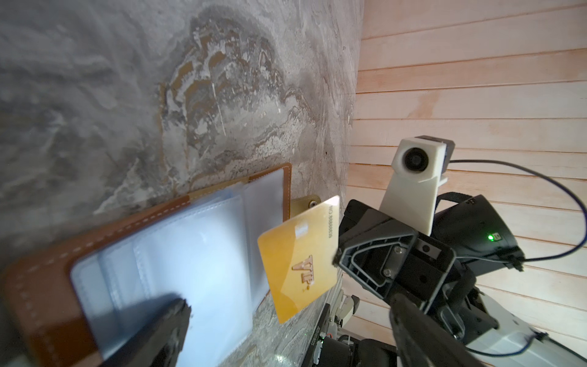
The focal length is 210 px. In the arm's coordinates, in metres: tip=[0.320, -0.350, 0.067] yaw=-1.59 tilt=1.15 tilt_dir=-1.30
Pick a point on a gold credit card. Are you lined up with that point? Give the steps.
Gold credit card: pixel (295, 254)
Going straight down, the gripper lands at: (213, 282)
Offset right in the picture ~ 0.028 m
Offset up in the picture ~ 0.011 m
Picture right, in the arm's axes = (cos(yaw), sin(yaw)) = (cos(-1.59), sin(-1.59)) = (-0.019, -1.000)
Picture up, in the arm's axes = (-sin(yaw), cos(yaw)) = (1.000, -0.019)
Move = offset right * picture right + offset up * picture up = 0.028 * (-0.019, -1.000) + 0.011 * (1.000, -0.019) = (0.010, -0.028) m
Goal = tip + move = (0.320, -0.350) + (0.010, -0.028) = (0.330, -0.378) m
Length of the move = sqrt(0.010**2 + (-0.028)**2) = 0.030 m
Lined up (within 0.02 m)? 0.030 >= 0.02, so no
